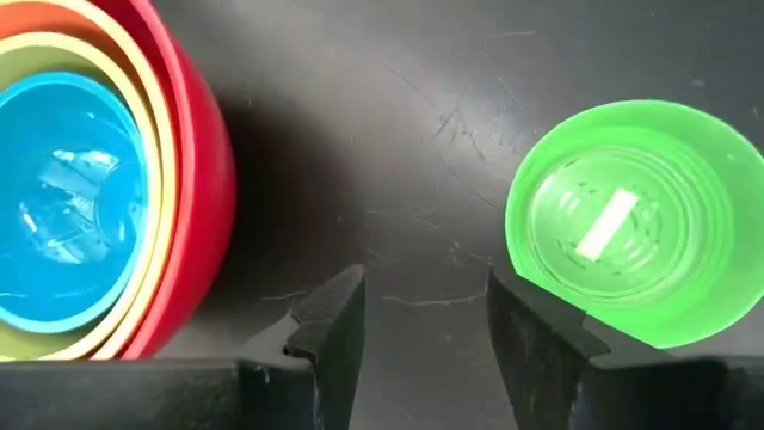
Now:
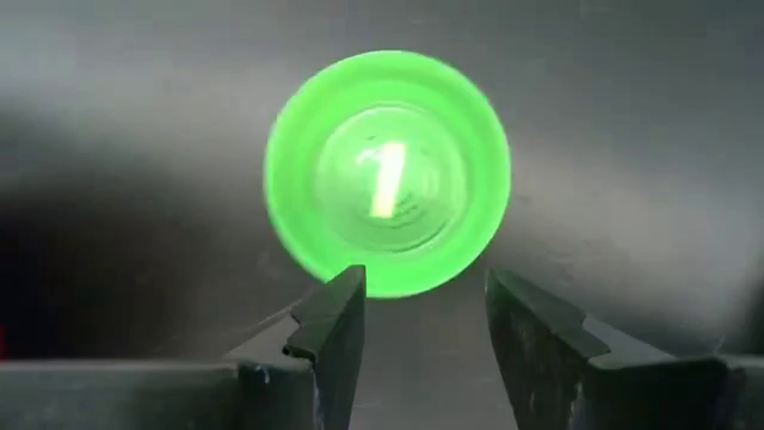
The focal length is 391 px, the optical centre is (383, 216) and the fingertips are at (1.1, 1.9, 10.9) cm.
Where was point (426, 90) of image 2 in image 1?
[677, 142]
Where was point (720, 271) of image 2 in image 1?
out of view
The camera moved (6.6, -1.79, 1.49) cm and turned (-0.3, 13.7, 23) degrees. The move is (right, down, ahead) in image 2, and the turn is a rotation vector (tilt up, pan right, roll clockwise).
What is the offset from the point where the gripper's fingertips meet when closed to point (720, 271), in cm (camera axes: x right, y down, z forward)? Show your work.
In image 1: out of view, so can't triangulate
Estimated depth ≈ 21.0 cm
Right of the camera ≈ 18.4 cm
Down from the camera ≈ 3.0 cm
Offset = (right, down, depth) − fingertips = (18.4, 3.0, 21.0) − (1.1, 1.9, 10.9) = (17.3, 1.1, 10.1) cm
Between the fingers? no
